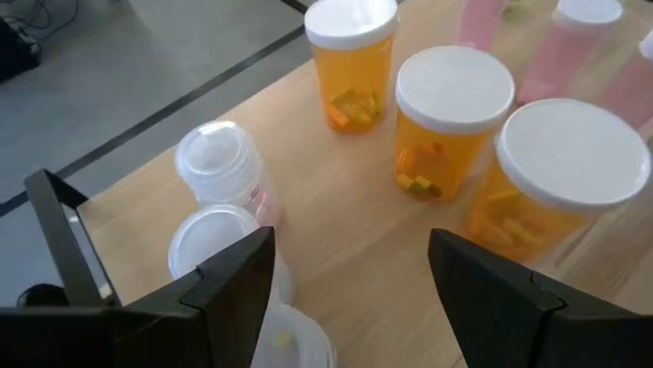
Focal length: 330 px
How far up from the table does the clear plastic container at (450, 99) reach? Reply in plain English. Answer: It stands 2.7in high.
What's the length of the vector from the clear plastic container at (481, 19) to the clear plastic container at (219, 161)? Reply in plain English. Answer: About 6.9in, straight-line.
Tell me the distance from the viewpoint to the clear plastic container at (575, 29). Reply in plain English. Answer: Looks like 6.2in.
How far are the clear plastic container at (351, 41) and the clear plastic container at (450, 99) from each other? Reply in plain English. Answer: It comes to 2.1in.
